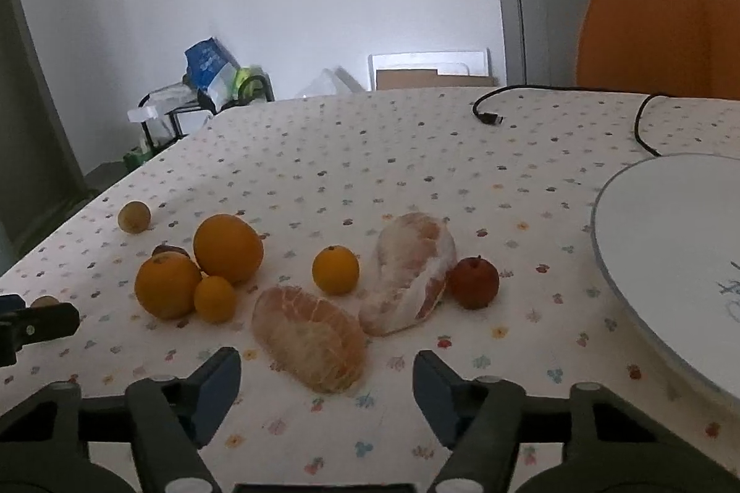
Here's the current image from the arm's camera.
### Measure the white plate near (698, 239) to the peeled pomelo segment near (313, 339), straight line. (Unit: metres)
0.222 m

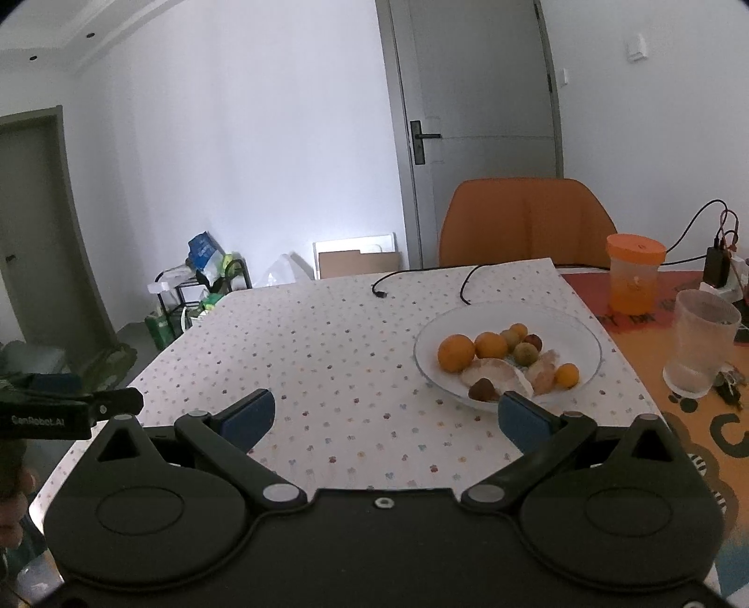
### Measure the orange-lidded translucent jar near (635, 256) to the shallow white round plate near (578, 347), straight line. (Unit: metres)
0.185 m

